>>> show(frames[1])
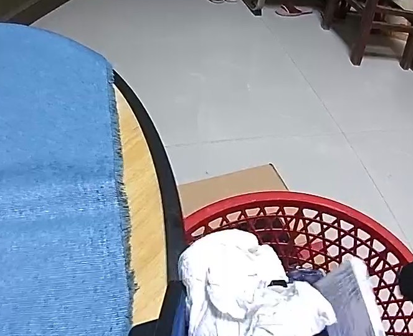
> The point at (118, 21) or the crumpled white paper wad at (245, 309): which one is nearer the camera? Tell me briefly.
The crumpled white paper wad at (245, 309) sits closer.
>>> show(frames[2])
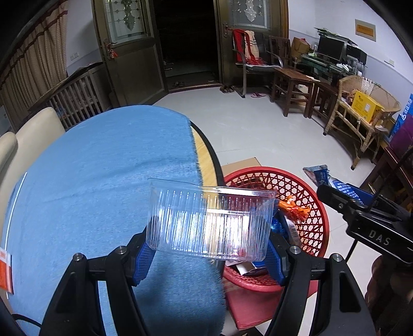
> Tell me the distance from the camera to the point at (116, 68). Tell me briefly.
About 1221 mm from the camera.
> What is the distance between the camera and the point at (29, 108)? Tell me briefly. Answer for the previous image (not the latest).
I'd estimate 323 mm.
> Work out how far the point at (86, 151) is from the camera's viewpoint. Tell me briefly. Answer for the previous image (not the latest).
283 mm or so.
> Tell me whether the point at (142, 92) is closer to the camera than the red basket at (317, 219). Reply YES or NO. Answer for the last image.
NO
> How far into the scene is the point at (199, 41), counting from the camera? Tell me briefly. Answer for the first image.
Around 1736 mm.
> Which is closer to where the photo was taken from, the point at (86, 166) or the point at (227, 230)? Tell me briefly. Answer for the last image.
I'd say the point at (227, 230).
